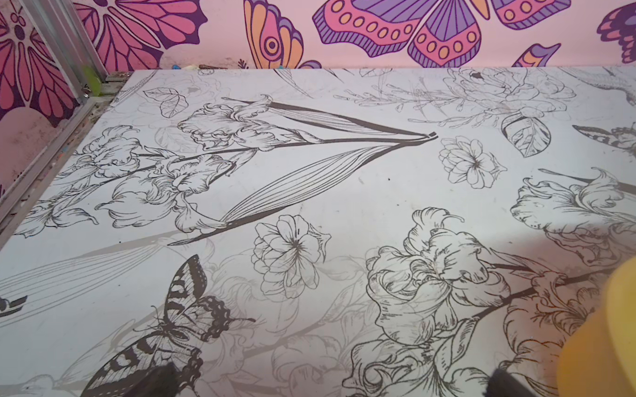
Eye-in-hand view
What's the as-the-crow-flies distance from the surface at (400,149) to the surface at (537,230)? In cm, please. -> 12.6 centimeters
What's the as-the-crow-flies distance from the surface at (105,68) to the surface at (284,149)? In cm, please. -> 33.0 centimeters
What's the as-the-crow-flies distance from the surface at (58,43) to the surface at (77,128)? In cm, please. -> 11.7 centimeters
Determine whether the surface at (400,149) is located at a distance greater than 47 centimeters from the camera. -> no
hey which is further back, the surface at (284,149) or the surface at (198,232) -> the surface at (284,149)
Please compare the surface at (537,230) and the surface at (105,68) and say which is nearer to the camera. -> the surface at (537,230)
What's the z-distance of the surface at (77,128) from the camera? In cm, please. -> 38.9 centimeters
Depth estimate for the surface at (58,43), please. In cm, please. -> 42.0 centimeters
